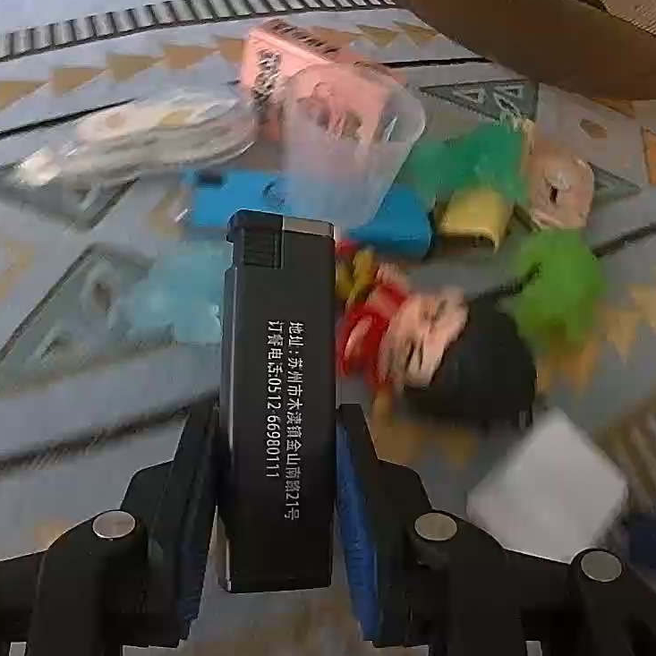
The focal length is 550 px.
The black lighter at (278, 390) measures 2.4 centimeters across.
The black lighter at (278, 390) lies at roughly 11.1 centimeters from the camera.
